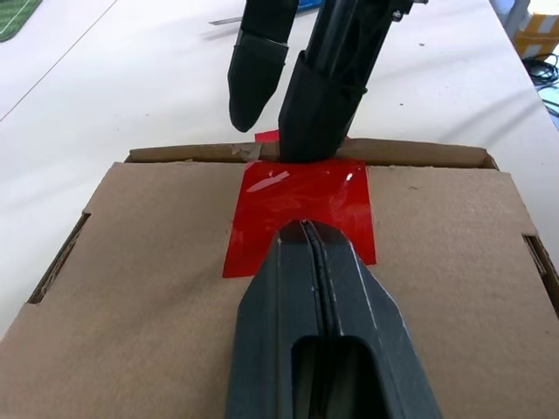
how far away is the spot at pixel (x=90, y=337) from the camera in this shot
approx. 0.091 meters
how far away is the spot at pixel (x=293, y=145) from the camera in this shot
approx. 0.124 meters
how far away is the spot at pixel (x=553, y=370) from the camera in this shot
approx. 0.075 meters
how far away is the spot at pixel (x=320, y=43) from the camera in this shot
approx. 0.108 meters
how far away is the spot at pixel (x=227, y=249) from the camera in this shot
approx. 0.107 meters
